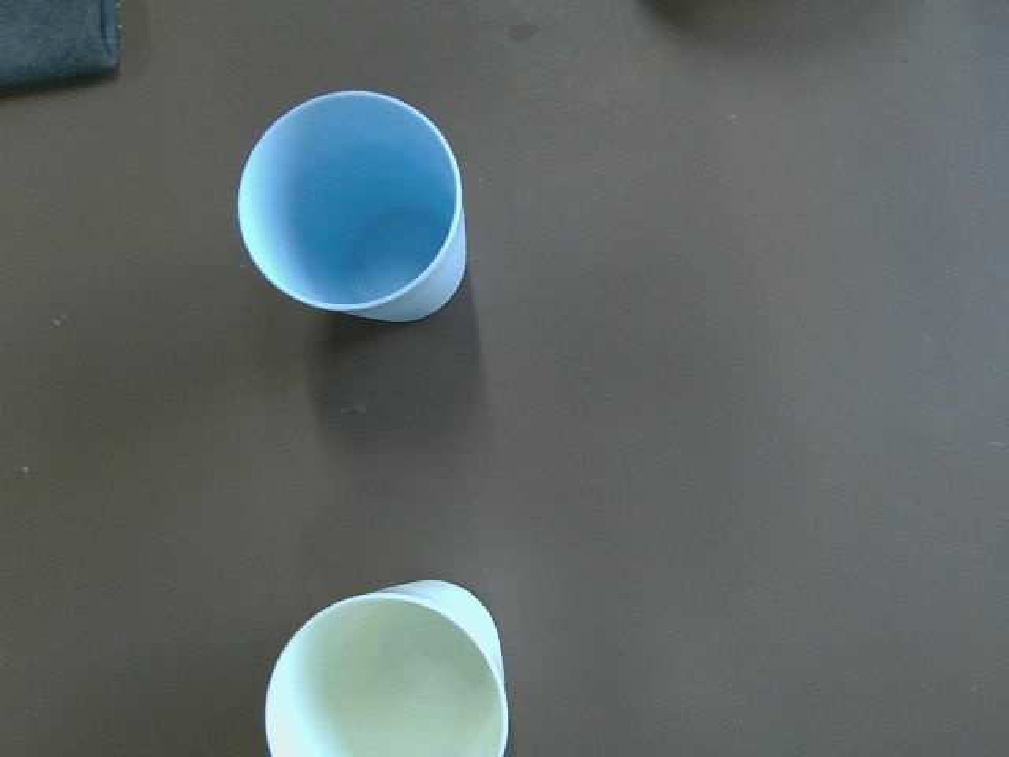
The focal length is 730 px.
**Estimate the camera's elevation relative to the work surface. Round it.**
32 cm

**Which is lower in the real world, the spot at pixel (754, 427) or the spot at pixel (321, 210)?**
the spot at pixel (754, 427)

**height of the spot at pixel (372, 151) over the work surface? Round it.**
5 cm

